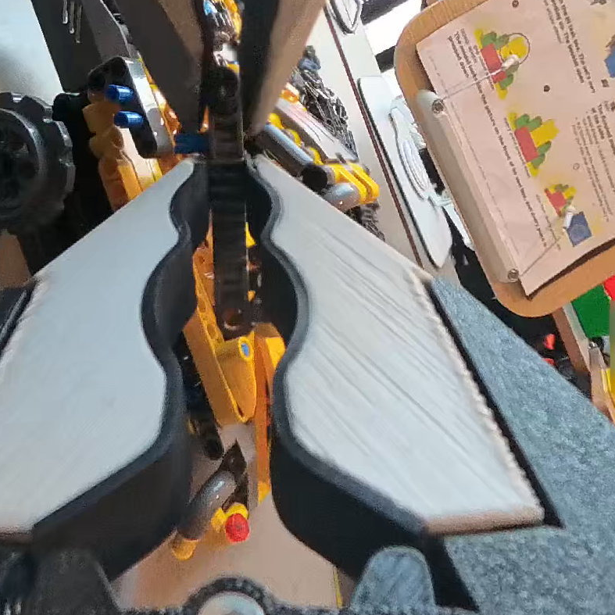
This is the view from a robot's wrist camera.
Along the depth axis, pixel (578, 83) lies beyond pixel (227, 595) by 55.5 centimetres.
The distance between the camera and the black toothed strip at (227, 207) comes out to 13.6 centimetres.
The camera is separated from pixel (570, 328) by 179.6 centimetres.
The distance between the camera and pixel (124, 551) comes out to 7.3 centimetres.
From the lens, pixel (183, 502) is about 8.3 centimetres away.
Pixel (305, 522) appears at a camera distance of 7.9 centimetres.
